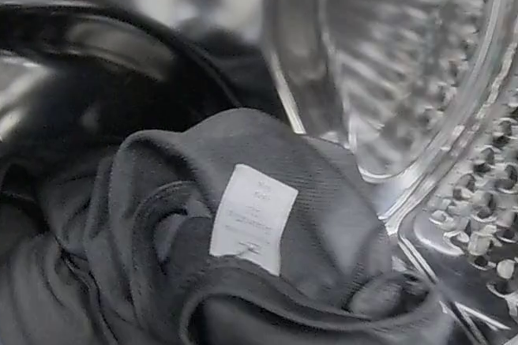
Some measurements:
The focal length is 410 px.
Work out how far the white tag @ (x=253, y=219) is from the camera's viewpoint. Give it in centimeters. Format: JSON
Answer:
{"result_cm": 12.3}
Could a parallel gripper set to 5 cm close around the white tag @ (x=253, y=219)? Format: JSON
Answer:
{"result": true}
